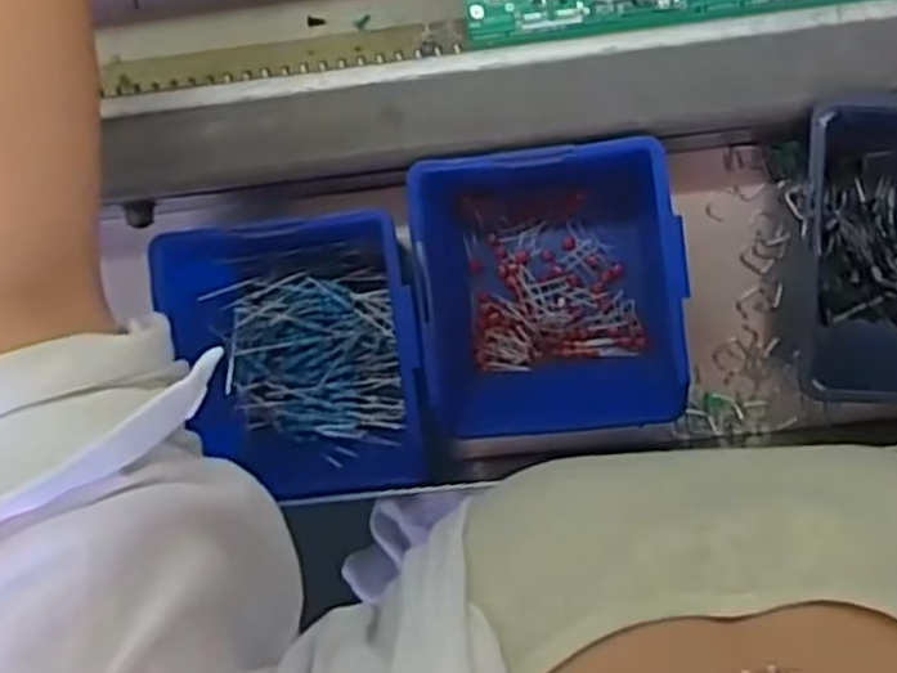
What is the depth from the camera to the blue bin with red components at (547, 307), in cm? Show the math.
Edges: (547, 147), (547, 435)
Actual size parallel to the image plane ≈ 13.9 cm
Apparent size = 435 - 147 = 288 px
Focal length ≈ 910 px
Depth = focal length * actual size / apparent size = 910 * 13.9 / 288 = 43.9 cm
